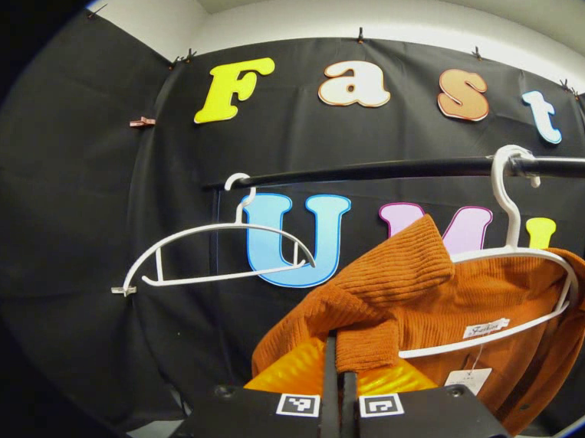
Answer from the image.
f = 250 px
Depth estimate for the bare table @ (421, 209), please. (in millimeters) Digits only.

No bare table in view.

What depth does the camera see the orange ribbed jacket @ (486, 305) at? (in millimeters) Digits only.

149

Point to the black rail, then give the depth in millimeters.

(388, 169), 215 millimeters

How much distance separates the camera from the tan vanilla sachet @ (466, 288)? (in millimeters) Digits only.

No tan vanilla sachet in this image.

